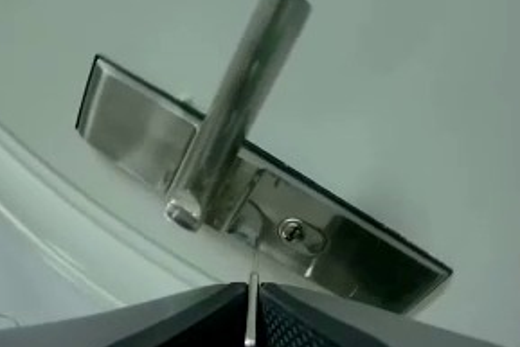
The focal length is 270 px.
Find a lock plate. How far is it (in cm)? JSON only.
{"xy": [268, 207], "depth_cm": 18.0}
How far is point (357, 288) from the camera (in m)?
0.193
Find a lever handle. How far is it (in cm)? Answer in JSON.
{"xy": [277, 22], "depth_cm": 9.7}
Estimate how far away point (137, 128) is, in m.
0.181
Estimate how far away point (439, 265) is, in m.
0.180
